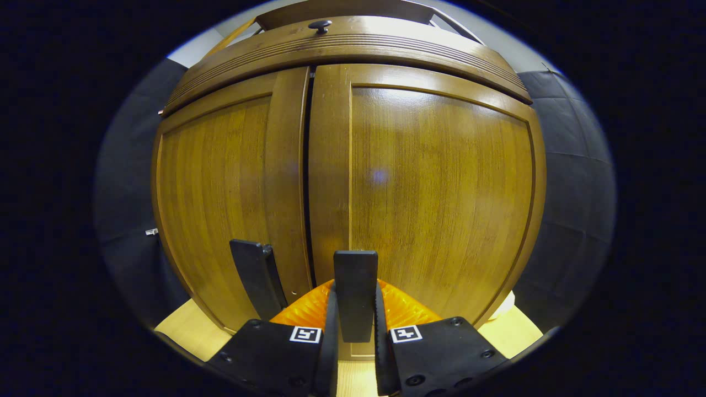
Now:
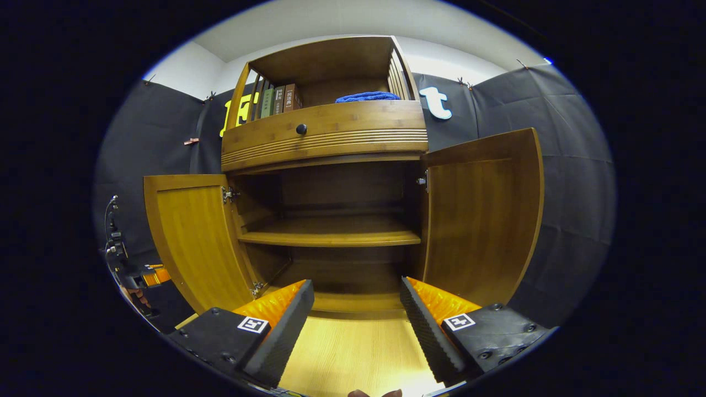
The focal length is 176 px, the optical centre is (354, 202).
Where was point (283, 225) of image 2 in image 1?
hidden
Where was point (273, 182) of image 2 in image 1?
hidden
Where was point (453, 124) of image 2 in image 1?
hidden
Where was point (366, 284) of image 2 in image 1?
hidden
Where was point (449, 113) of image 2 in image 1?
hidden
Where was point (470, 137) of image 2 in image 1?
hidden
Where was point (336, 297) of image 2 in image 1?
hidden
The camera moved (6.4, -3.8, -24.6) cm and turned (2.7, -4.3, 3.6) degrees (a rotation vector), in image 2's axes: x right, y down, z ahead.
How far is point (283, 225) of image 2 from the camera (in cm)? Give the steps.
Same point in image 1: hidden, so can't triangulate
Estimated depth ≈ 59.4 cm
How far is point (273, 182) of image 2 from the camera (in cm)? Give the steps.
Same point in image 1: hidden, so can't triangulate
Estimated depth ≈ 68.4 cm
